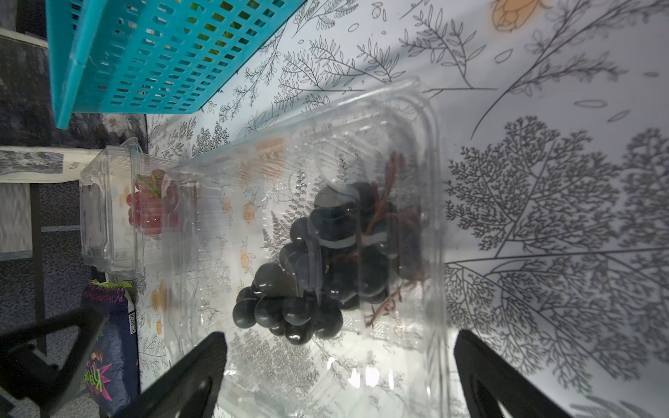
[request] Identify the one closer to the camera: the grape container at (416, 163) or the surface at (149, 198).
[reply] The grape container at (416, 163)
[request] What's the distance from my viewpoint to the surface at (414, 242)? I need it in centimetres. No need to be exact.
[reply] 13 cm
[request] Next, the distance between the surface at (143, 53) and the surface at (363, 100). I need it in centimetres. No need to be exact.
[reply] 16 cm
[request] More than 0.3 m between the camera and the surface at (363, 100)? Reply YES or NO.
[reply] NO
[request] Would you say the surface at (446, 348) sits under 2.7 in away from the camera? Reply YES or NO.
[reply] NO
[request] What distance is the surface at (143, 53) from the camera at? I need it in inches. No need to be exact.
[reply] 7 in
